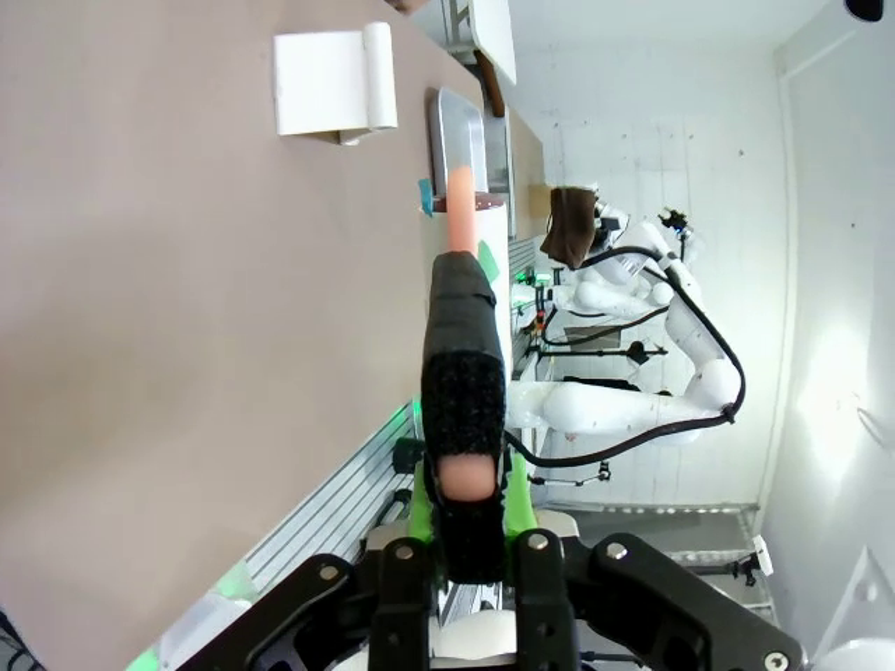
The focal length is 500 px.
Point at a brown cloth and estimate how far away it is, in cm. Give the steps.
Position in the image: (569, 236)
Opposite edges: (552, 223), (594, 232)
Size in pixels = sqrt((594 - 552)**2 + (232 - 223)**2) = 43 px
True size ~ 8.3 cm
Distance from the camera = focal length * true size / size in pixels = 500 * 8.3 / 43 = 96.5 cm
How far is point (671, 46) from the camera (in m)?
3.142
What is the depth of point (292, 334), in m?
0.461
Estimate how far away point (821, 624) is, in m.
2.310
